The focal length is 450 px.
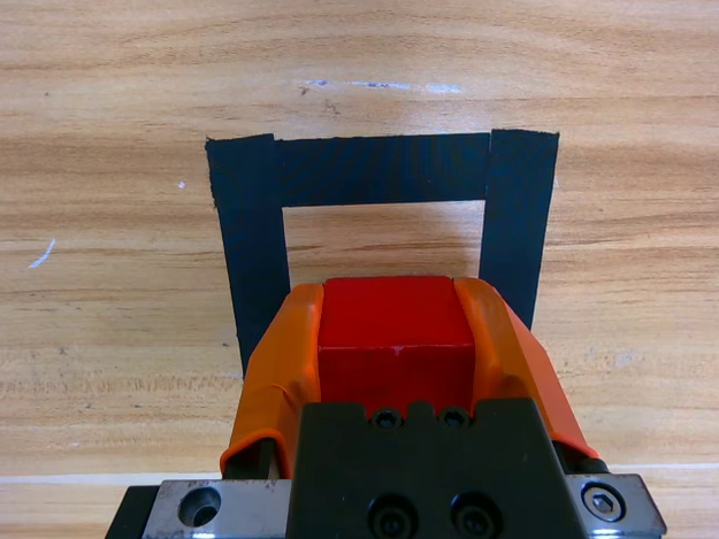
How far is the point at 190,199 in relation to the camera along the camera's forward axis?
0.138m

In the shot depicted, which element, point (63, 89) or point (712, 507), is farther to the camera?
point (712, 507)

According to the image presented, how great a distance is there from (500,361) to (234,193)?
0.090m

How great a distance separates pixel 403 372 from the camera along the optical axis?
0.114m

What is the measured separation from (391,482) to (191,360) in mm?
118

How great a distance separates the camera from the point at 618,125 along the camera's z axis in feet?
0.425

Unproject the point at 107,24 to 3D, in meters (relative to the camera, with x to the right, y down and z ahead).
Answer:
(-0.067, -0.065, 0.120)

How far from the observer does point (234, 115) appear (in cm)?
12.9

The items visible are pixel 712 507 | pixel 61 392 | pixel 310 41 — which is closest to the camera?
pixel 310 41

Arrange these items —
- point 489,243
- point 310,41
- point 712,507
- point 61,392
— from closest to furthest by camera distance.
point 310,41
point 489,243
point 61,392
point 712,507

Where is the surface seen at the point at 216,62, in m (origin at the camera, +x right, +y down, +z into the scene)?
(-0.039, -0.057, 0.123)

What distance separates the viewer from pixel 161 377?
164 mm

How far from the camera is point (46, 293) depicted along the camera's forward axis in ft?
0.495

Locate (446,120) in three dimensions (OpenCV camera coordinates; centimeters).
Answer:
(2.5, -4.3, 12.9)

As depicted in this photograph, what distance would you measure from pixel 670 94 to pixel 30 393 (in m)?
0.234

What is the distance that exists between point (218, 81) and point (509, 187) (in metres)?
0.090

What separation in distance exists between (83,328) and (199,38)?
0.342 feet

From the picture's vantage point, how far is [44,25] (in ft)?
0.394

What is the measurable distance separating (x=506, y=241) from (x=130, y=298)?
0.125 meters

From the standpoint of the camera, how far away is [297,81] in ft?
0.411

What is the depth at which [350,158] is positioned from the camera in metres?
0.133

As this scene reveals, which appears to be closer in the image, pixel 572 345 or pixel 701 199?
pixel 701 199

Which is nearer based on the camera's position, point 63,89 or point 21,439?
point 63,89
